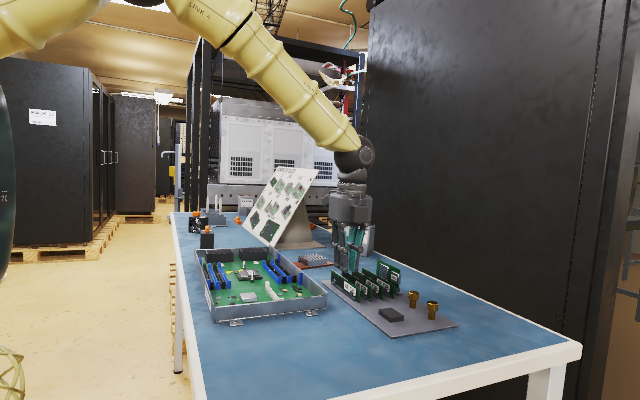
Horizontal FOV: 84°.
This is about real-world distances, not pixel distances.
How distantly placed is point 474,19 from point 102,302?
3.004m

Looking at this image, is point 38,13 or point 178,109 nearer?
point 38,13

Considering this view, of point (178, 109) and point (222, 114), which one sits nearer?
point (222, 114)

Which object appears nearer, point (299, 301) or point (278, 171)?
point (299, 301)

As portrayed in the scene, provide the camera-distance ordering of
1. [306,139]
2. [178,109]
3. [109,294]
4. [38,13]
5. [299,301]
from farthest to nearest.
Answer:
[178,109] → [109,294] → [306,139] → [299,301] → [38,13]

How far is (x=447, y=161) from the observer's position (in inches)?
45.81

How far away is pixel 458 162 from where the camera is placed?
1.120 m

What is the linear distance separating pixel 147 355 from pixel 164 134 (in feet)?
24.432

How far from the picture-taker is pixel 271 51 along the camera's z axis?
22.94 inches

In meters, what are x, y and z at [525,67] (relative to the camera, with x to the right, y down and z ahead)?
(0.533, -0.343, 0.917)

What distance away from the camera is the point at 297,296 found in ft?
2.394

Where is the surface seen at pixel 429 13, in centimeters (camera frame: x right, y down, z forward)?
(38.7, -66.0, 125.1)

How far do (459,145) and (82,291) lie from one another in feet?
10.241

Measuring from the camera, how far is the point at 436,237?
120.6cm

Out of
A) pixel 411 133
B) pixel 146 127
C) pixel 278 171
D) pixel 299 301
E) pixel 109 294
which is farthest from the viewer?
pixel 146 127

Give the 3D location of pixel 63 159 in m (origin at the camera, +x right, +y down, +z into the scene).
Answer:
(-2.577, -0.407, 3.552)

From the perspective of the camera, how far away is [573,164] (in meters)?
0.807

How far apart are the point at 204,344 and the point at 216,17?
496 mm

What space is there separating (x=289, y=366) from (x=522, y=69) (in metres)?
0.917

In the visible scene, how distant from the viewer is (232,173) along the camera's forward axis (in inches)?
82.22

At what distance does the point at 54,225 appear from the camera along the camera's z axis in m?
3.584

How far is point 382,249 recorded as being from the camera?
4.920ft

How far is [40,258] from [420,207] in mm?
4140
